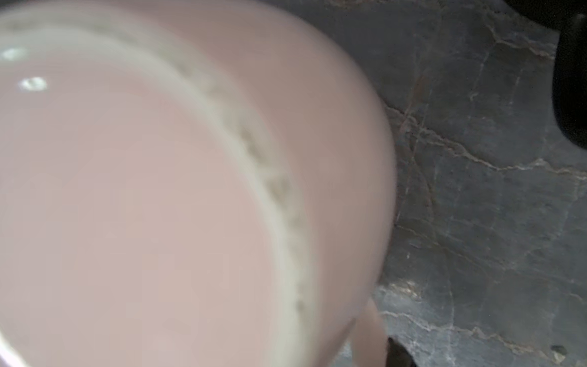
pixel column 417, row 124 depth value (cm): 12.6
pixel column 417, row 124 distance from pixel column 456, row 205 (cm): 3.3
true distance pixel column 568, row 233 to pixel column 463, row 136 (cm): 5.2
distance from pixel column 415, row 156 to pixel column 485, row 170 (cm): 2.6
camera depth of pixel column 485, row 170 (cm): 12.4
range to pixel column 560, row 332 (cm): 12.9
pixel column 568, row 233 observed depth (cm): 12.2
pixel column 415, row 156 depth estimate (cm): 12.8
